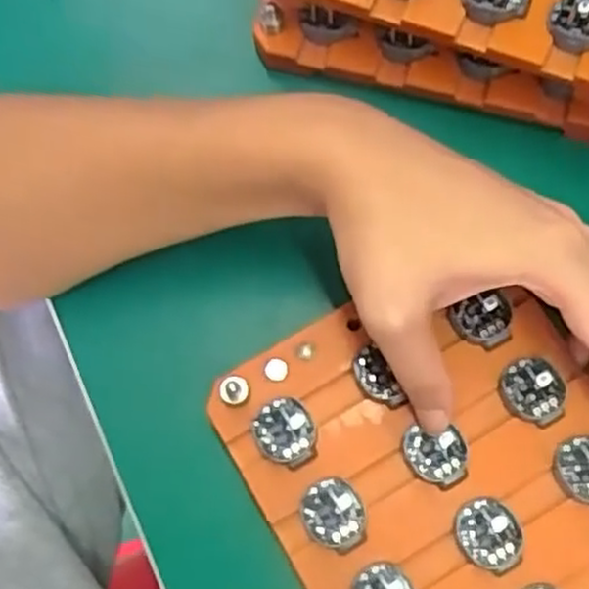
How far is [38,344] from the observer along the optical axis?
434 mm

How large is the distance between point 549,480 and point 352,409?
87 millimetres

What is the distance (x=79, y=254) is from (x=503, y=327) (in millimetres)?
184

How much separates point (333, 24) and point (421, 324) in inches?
6.84

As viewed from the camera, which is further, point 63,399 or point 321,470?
point 63,399

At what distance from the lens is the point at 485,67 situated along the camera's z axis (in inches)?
14.13

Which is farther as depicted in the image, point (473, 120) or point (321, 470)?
point (473, 120)

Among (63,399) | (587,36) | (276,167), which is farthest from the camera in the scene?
(63,399)

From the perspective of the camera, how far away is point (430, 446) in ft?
1.00

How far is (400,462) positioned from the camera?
30.9cm

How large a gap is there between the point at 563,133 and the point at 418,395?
16.2 cm

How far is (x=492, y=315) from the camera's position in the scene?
0.32m

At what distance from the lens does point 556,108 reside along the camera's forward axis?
35.7 centimetres

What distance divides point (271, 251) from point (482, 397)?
12.6 centimetres

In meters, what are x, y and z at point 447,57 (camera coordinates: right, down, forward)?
(0.075, -0.115, 0.368)

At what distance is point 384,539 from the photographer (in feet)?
0.98

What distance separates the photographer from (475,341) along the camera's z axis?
32.0 cm

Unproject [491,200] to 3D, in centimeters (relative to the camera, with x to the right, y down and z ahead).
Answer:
(7.1, -3.4, 26.9)

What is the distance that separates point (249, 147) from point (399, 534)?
0.16 m

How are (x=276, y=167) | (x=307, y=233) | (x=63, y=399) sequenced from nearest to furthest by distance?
1. (x=276, y=167)
2. (x=307, y=233)
3. (x=63, y=399)

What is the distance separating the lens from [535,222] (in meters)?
0.27

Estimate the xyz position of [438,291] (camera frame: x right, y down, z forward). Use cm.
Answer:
(5.3, -0.1, 27.2)

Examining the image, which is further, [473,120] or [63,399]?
[63,399]
